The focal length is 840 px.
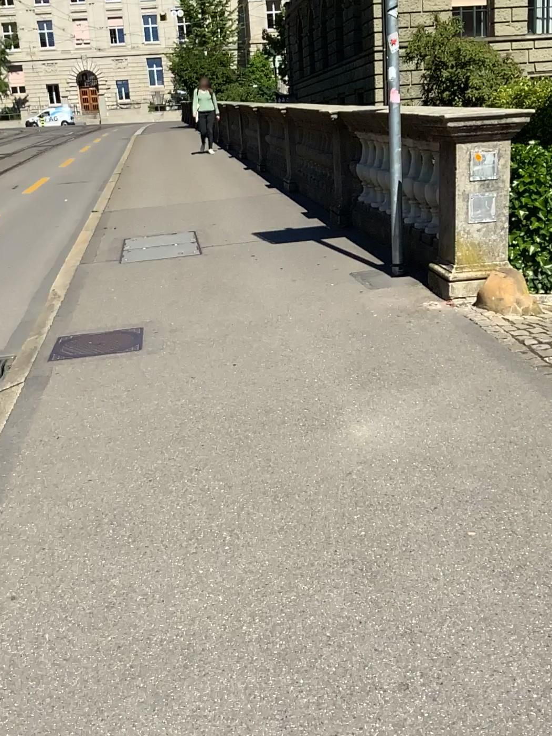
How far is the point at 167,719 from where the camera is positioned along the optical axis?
6.14 ft

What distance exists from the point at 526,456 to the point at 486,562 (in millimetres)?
726

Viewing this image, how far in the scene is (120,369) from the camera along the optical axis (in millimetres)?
4304

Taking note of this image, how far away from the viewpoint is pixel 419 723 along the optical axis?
1.79 meters

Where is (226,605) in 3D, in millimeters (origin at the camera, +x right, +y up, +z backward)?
(-133, -643, -2266)

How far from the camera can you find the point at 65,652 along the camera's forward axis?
7.00ft

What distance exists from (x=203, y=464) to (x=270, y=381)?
914 millimetres

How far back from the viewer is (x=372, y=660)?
1.99 m

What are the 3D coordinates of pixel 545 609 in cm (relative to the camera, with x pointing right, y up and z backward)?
(69, -61, -212)

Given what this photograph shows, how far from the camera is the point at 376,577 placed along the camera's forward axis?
2.32 meters

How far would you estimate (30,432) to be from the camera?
3608 mm

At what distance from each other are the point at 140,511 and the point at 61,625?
627 millimetres

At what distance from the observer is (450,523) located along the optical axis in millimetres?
2570

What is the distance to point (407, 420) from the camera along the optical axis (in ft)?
11.1

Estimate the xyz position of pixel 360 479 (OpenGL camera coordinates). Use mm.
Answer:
(293, -387, -2895)
